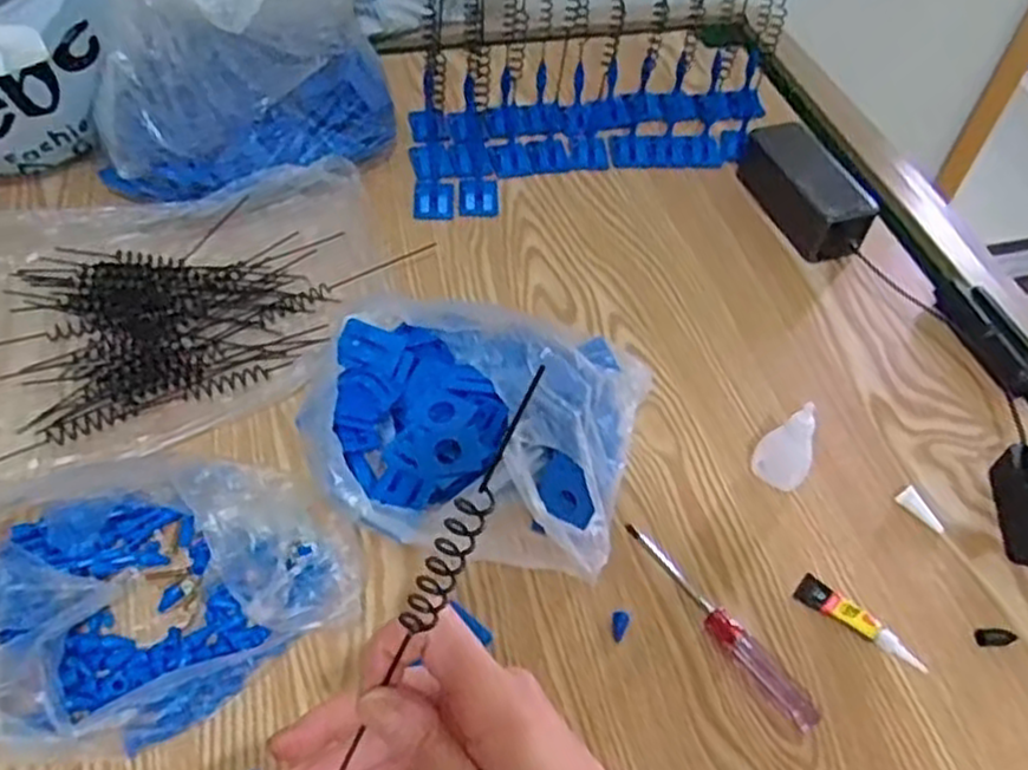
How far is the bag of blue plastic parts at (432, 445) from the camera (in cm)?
56.4
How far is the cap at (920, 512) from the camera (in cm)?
56.5
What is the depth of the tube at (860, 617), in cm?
51.1
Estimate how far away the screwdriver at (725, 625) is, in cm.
50.6
